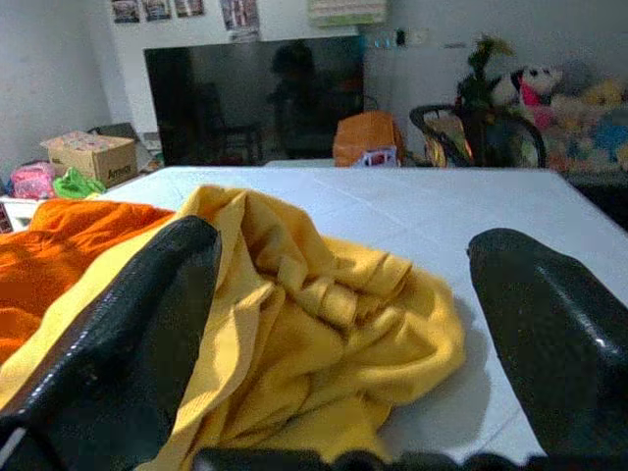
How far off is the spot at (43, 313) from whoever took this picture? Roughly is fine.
Approx. 28 cm.
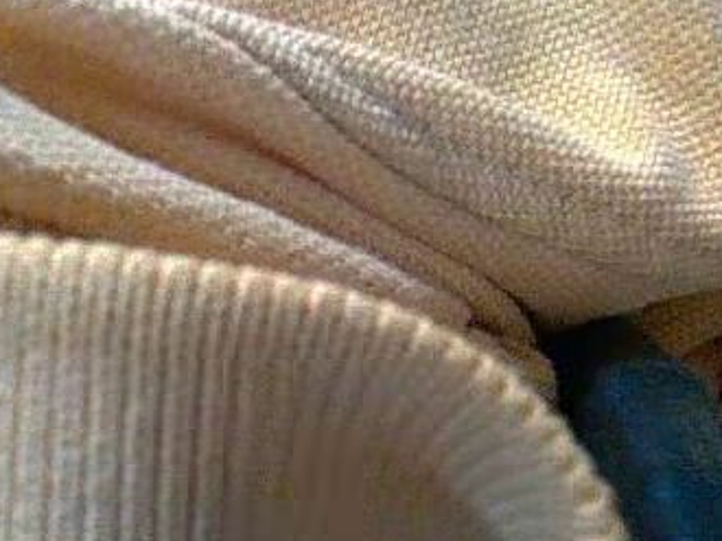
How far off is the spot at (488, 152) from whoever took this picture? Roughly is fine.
Approx. 6 cm.
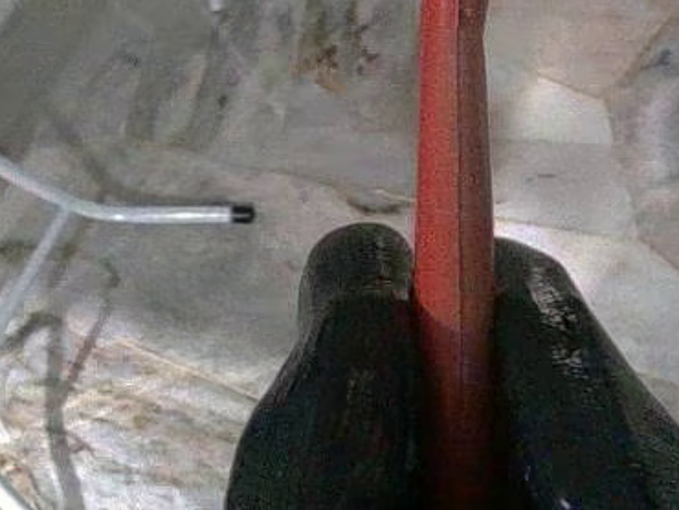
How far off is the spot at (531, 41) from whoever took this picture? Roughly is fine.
Approx. 99 cm.
